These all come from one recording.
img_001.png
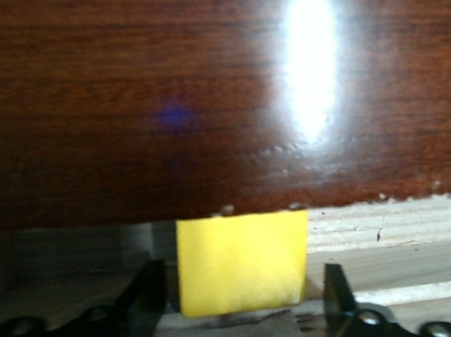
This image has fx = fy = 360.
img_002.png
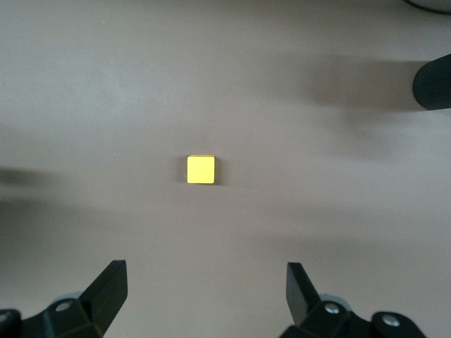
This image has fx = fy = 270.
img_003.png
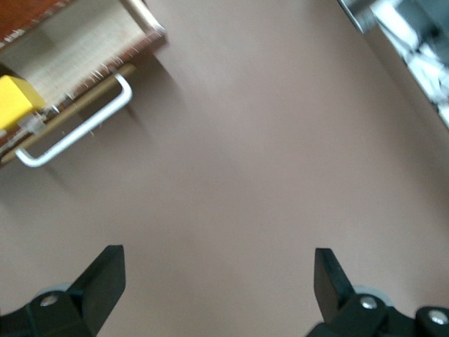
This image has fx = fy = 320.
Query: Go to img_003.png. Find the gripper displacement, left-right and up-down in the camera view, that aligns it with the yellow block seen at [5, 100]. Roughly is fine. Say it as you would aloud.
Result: Two hundred seventy-eight millimetres left / seventy-nine millimetres up
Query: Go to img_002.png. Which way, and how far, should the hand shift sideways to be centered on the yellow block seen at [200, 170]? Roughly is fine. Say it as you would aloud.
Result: Thirty-five millimetres left
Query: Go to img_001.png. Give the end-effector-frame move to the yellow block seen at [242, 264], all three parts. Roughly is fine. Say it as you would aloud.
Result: Zero millimetres left / seventeen millimetres up / twenty-two millimetres back
